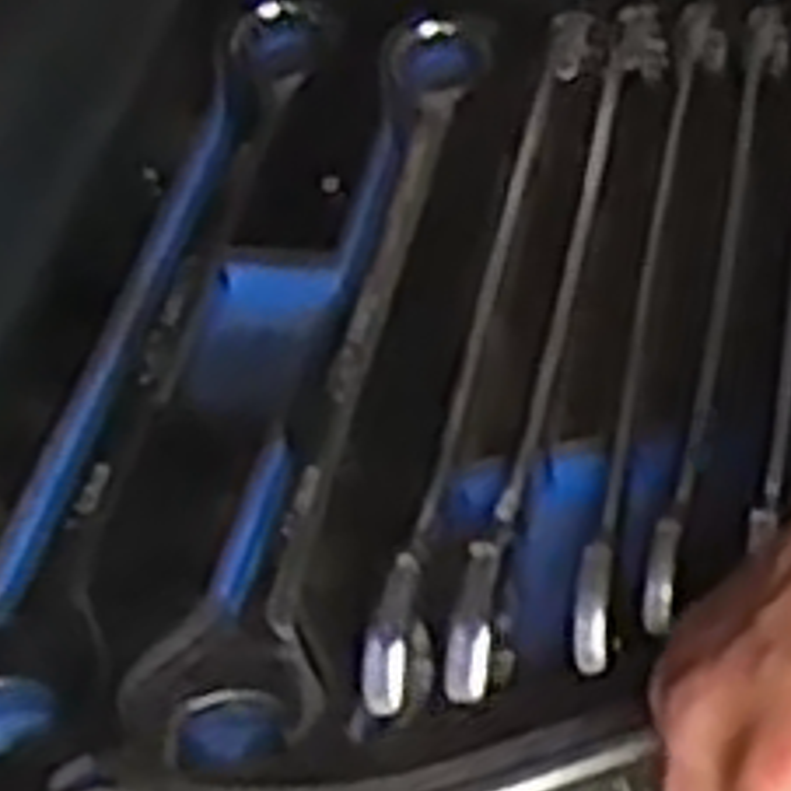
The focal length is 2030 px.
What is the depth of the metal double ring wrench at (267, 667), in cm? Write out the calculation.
Edge pixels: (494, 32), (187, 771)
Physical size across the view ≈ 20.5 cm
Size in pixels = √((494 - 187)² + (771 - 32)²) = 800 px
Distance from the camera = focal length · physical size / size in pixels = 2030 · 20.5 / 800 = 52.0 cm
